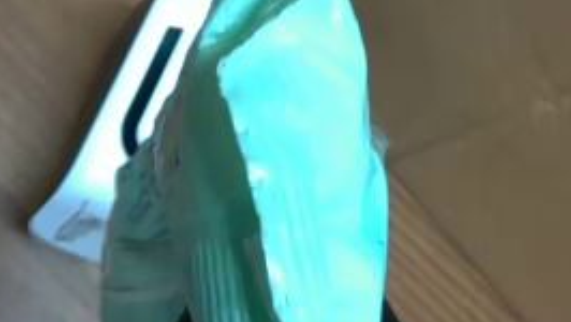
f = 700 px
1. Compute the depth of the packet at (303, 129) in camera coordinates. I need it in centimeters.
Approx. 7.6 cm
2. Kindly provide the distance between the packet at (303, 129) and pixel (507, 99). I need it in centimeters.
Approx. 28.3 cm
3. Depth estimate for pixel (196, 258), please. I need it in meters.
Approx. 0.077 m
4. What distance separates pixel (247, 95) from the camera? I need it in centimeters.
Approx. 7.3 cm
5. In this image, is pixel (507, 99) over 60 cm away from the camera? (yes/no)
No
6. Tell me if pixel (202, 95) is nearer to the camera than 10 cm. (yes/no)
Yes
